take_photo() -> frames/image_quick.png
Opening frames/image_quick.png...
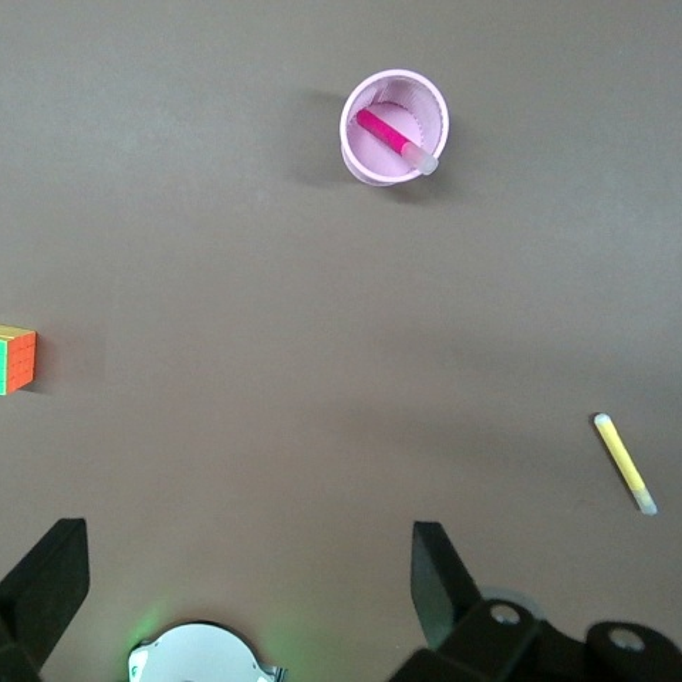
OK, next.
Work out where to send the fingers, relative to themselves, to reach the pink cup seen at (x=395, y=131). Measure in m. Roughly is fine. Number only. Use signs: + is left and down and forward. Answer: (-0.11, -0.23, 0.35)
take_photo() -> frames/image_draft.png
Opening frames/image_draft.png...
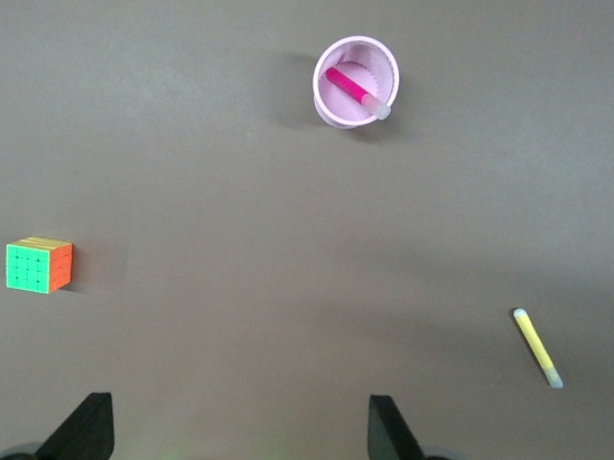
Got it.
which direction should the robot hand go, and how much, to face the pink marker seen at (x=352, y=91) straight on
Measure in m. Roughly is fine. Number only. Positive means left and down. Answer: (-0.10, -0.22)
